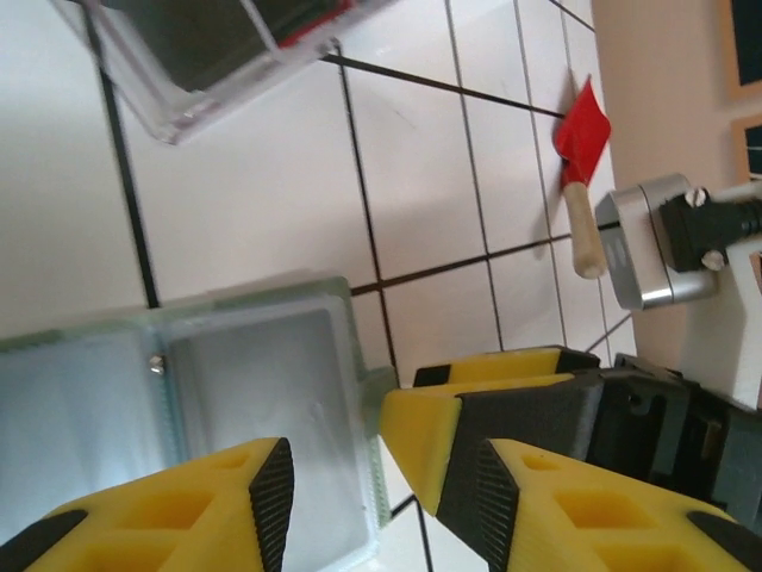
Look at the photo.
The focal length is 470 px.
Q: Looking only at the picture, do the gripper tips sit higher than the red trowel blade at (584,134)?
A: No.
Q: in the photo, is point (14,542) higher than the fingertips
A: No.
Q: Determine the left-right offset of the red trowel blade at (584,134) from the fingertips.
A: My estimate is 17 cm to the right.
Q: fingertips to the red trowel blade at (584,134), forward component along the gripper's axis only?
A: Something like 35 cm.
